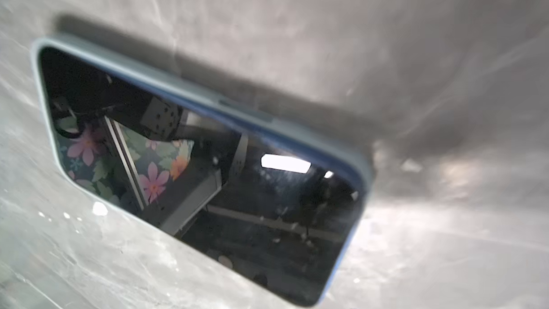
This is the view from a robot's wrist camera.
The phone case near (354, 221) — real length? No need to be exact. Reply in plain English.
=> I'd put the phone case near (354, 221) at 15 cm.
